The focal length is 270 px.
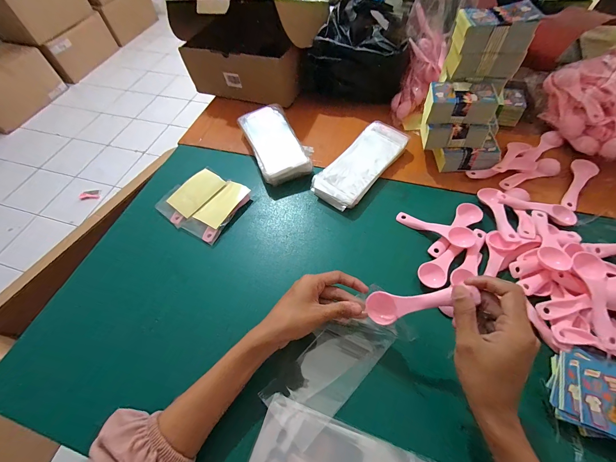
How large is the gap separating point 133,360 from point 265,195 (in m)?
0.32

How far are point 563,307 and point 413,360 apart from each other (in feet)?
0.63

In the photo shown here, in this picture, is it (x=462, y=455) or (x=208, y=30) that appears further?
(x=208, y=30)

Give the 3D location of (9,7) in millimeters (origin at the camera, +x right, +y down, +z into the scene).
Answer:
(-1754, -1316, 1596)

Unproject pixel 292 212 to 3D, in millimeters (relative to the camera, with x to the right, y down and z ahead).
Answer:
(-26, -32, 462)

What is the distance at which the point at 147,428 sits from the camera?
0.836ft

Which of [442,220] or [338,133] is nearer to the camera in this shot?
[442,220]

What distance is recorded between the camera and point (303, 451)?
27.5 cm

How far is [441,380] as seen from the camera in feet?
1.03

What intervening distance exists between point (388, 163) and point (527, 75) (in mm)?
325

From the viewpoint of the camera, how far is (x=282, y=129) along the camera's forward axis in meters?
0.51

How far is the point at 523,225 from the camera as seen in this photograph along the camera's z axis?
392mm

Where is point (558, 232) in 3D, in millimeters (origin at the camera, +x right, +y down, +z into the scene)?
(350, 2, 379)

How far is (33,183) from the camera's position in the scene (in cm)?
165.7

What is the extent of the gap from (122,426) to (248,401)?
4.65 inches

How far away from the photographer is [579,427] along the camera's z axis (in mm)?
273

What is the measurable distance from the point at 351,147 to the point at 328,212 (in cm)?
14.0

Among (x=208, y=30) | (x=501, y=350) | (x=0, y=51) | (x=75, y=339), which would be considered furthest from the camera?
(x=0, y=51)

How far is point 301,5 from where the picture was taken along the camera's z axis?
0.62 metres

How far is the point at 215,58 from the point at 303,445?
675 mm

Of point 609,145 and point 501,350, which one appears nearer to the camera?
point 501,350

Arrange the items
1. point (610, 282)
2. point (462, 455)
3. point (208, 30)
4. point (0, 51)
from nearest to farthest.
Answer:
point (462, 455) < point (610, 282) < point (208, 30) < point (0, 51)

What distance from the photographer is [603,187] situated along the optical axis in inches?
18.22
